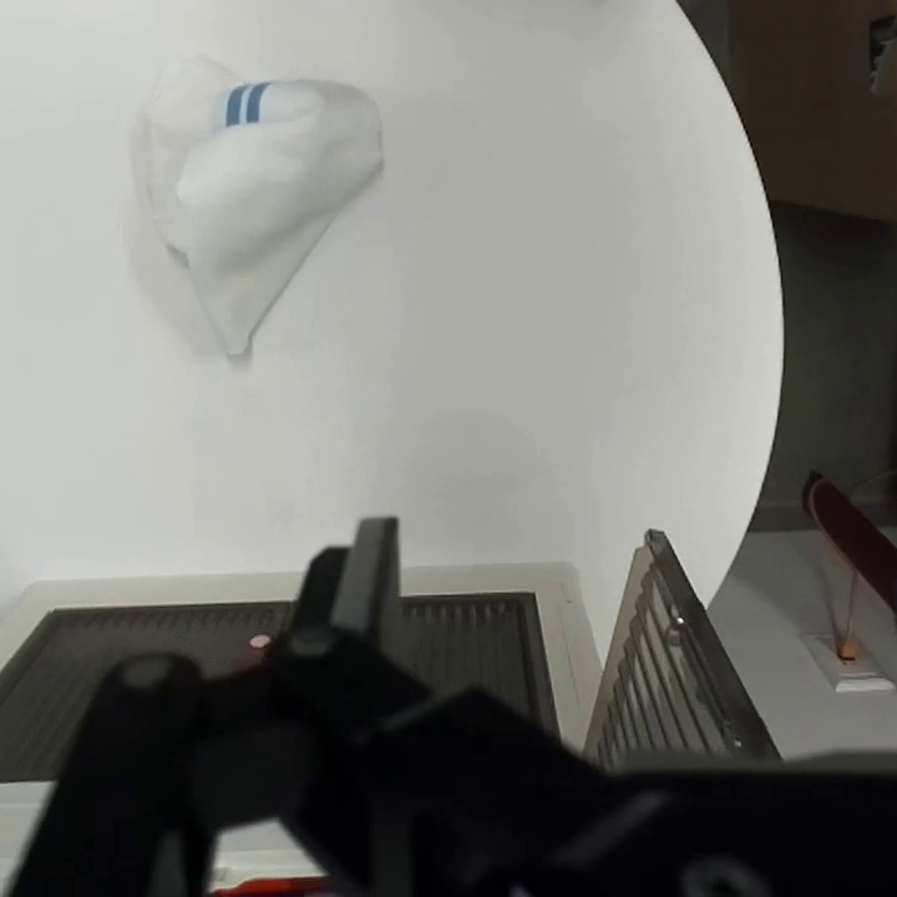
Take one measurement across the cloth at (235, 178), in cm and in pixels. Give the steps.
Physical size ~ 15.0 cm
Edge pixels: (144, 110), (318, 240)
Apparent size = sqrt((318 - 144)**2 + (240 - 110)**2) = 217 px
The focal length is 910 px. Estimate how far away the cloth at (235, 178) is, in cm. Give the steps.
Depth = focal length * physical size / apparent size = 910 * 15.0 / 217 = 62.9 cm
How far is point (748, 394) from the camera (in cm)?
73.9
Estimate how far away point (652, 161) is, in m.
0.680
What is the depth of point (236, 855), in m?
0.516
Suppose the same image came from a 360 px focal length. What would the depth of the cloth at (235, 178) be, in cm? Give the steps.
Depth = focal length * physical size / apparent size = 360 * 15.0 / 217 = 24.9 cm
